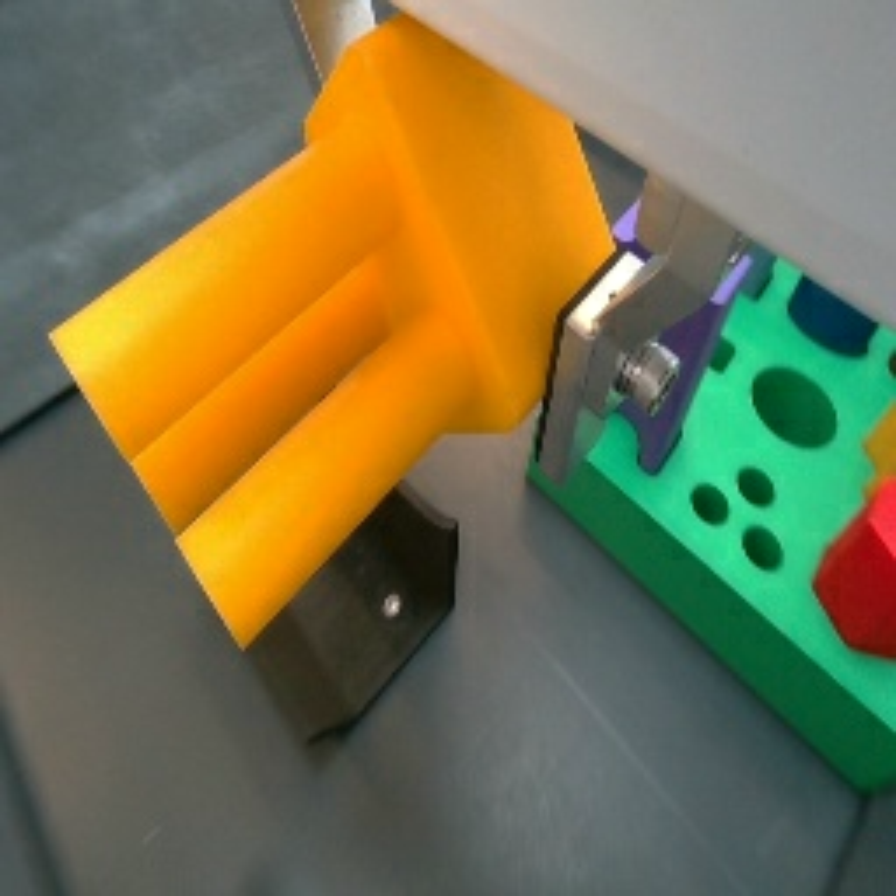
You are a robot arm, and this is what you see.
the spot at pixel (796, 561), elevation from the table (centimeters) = 5.0
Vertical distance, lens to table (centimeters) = 31.3
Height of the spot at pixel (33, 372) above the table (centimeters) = 2.0
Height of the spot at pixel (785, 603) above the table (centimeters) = 5.0
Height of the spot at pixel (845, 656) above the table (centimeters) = 5.0
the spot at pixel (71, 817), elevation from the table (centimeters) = 0.0
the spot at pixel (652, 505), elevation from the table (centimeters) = 5.0
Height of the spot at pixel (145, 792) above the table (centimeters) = 0.0
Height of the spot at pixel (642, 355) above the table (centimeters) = 23.0
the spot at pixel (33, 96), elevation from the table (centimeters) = 11.1
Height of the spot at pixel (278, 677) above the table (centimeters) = 3.5
